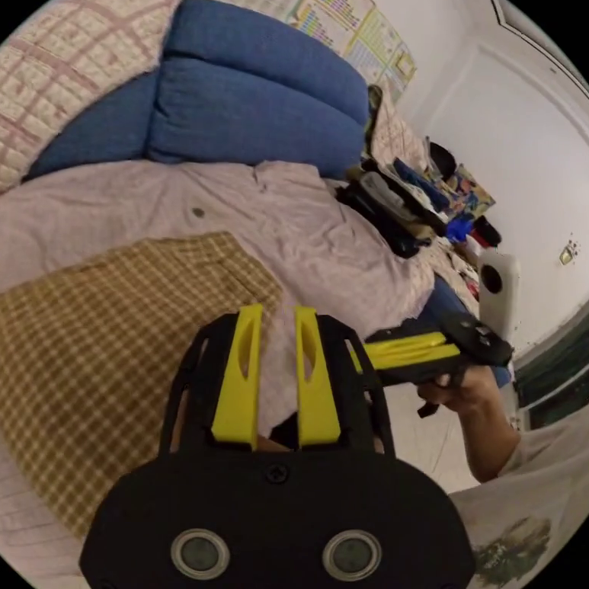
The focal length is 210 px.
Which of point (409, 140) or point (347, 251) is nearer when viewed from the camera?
point (347, 251)

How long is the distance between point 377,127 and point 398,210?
1.05 metres

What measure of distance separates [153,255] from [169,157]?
0.63 metres

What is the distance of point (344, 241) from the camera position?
0.82 meters

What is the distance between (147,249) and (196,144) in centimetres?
64.1

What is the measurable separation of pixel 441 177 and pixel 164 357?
324.8cm

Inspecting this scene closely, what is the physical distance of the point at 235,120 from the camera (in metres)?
0.69

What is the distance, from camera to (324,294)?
560 millimetres

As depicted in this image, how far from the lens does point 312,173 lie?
41.88 inches

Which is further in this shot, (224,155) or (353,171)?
(353,171)

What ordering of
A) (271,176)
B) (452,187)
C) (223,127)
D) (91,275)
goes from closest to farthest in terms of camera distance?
(91,275) < (223,127) < (271,176) < (452,187)

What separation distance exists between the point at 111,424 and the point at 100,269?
244mm

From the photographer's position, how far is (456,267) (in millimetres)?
1710

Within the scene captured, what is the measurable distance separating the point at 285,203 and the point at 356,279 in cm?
39.7

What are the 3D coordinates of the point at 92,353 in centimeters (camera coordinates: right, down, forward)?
(-27.5, 7.5, 20.5)

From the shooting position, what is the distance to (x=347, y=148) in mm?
1230

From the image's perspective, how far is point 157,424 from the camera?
198 mm

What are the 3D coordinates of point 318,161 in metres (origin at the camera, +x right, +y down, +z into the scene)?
(0.146, -0.780, 1.133)

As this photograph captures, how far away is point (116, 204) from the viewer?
42.0 cm

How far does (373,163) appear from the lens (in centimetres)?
99.9

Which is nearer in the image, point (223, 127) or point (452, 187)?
point (223, 127)

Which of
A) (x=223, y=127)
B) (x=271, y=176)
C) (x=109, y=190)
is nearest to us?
(x=109, y=190)

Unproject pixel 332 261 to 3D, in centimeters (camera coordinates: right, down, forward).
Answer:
(12.3, -10.6, 68.7)
